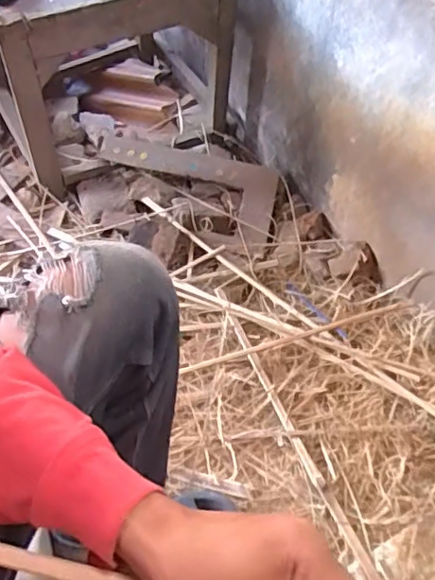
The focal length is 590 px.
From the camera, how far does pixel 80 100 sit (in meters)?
1.44

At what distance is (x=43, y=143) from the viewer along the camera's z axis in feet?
3.97

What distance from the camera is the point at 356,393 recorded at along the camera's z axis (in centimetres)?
96.0

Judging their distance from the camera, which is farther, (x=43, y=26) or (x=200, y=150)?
(x=200, y=150)

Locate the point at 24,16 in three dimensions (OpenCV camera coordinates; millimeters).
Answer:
(-304, -429, 890)

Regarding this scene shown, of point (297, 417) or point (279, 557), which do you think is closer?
point (279, 557)

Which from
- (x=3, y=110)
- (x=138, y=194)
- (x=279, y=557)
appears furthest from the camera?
(x=3, y=110)

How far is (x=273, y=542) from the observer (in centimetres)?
32.0

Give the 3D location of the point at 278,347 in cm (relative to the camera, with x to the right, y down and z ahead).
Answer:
(10.0, 9.4, 99.6)

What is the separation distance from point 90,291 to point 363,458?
0.60 metres

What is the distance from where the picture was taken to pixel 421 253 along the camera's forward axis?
0.98m

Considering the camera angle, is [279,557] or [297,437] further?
[297,437]

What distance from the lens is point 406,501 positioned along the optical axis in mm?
874

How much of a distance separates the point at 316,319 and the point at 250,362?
146mm

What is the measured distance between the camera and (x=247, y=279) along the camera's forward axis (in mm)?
1108

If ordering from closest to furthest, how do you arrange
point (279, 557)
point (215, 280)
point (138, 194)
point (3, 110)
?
point (279, 557)
point (215, 280)
point (138, 194)
point (3, 110)

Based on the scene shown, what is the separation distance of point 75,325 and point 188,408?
1.725 feet

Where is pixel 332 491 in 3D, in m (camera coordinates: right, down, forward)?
(0.164, 0.287, 0.878)

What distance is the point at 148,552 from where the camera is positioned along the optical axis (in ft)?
1.07

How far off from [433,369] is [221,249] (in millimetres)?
420

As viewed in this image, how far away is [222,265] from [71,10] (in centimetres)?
51.2

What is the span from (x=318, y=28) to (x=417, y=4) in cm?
21.8

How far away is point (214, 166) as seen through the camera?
122.6 centimetres
